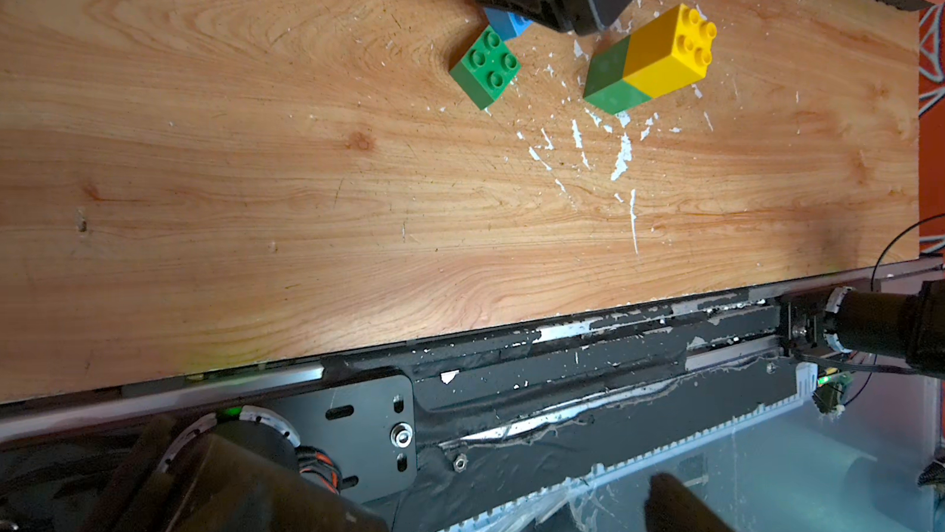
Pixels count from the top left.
Is it a move to the right to line the TCP up with the yellow brick at <668, 55>?
Answer: yes
Would moving the gripper 44 cm in its pointing direction leave it still before the blue brick at <505, 25>?
Answer: no
By how much should the gripper move forward to bring its tips level with the yellow brick at <668, 55> in centimetres?
Answer: approximately 20.5 cm
How much should the claw move across and up or down to aim at the blue brick at <505, 25> in centimetres?
Answer: right: 3.2 cm / up: 10.1 cm
Say the depth of the green brick at <485, 72>. (Unit: centimetres)
Answer: approximately 25.0 cm
Lining up with the green brick at <485, 72> — what's the left/right and up/down move for the gripper in centimetres?
Answer: right: 2.0 cm / up: 7.6 cm
